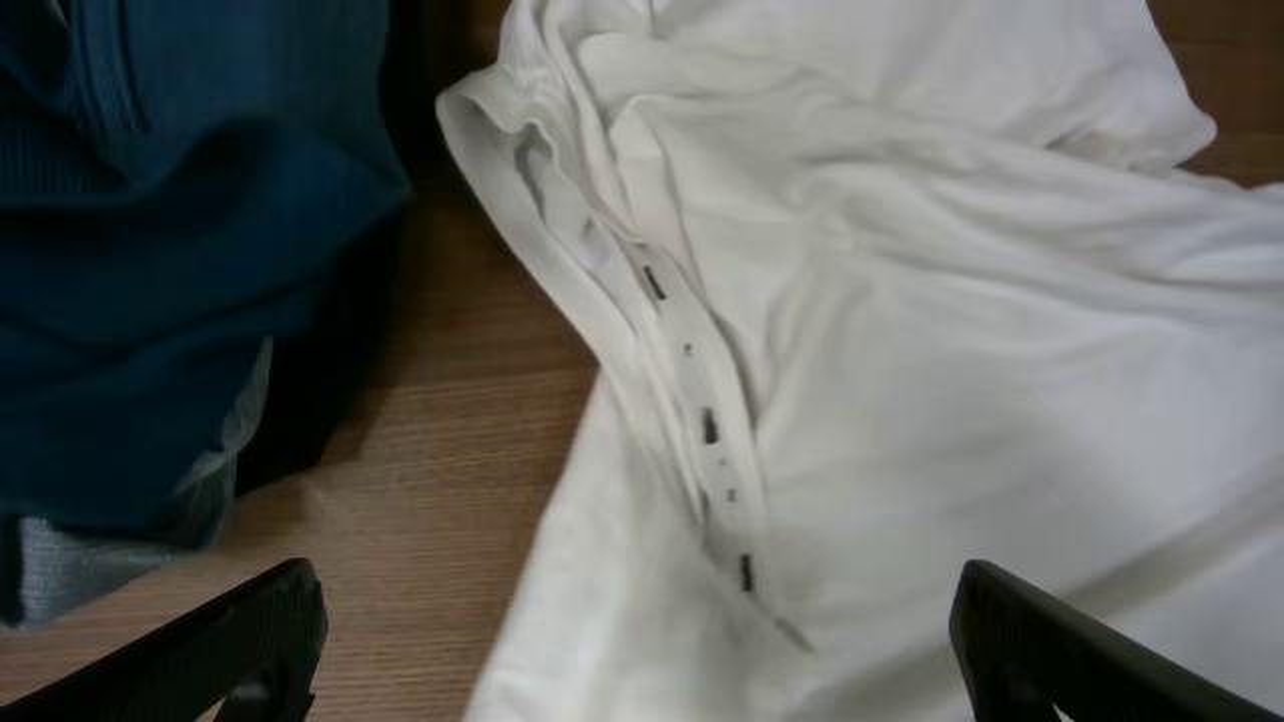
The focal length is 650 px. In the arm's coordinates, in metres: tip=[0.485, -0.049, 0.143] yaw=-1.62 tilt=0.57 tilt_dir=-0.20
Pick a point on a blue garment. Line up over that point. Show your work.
Blue garment: at (197, 159)
Spot straight below the gripper: (600, 496)
Error right in the picture: about -0.093 m
Error up in the picture: about 0.082 m
Picture right, in the arm's axes = (cos(yaw), sin(yaw)) = (cos(-1.62), sin(-1.62)) = (-0.049, -0.999)
Picture up, in the arm's axes = (-sin(yaw), cos(yaw)) = (0.999, -0.049)
Move = error right * picture right + error up * picture up = -0.093 * (-0.049, -0.999) + 0.082 * (0.999, -0.049) = (0.086, 0.089) m
Goal = tip + move = (0.485, -0.049) + (0.086, 0.089) = (0.571, 0.040) m
Distance to move = sqrt(0.086^2 + 0.089^2) = 0.124 m
Lined up before moving (within 0.02 m)? 0.124 >= 0.02, so no
